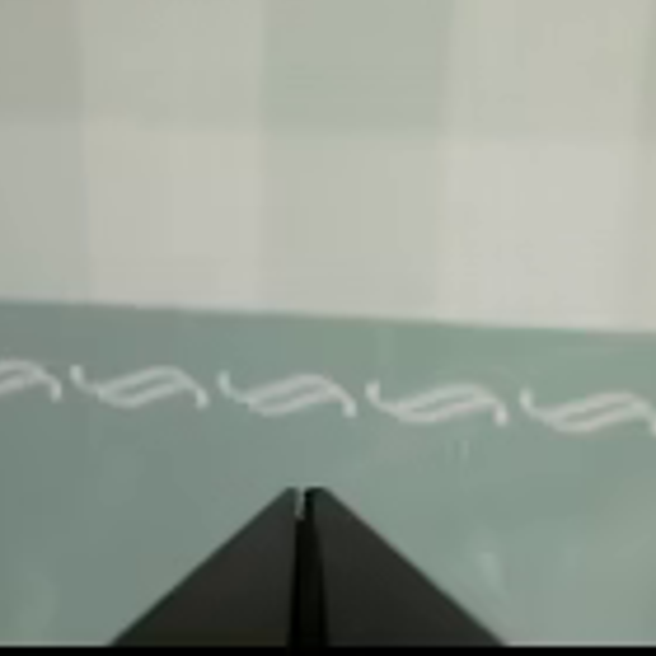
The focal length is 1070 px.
- Quick sanity check: the spot at (x=255, y=316) more than 12 cm out from the camera?
[A] Yes
[B] No
- A
- I need to know: is the spot at (x=302, y=438) over 40 cm from the camera?
[A] No
[B] Yes
- A
- Camera distance of the spot at (x=410, y=527)?
[A] 6.4 cm
[B] 27.8 cm
[C] 13.3 cm
- B
- Estimate the distance between the camera and the spot at (x=625, y=316).
[A] 25.8 cm
[B] 43.4 cm
- A
- What's the distance from my viewpoint to the spot at (x=142, y=2)?
[A] 23.8 cm
[B] 38.8 cm
[C] 63.3 cm
- A
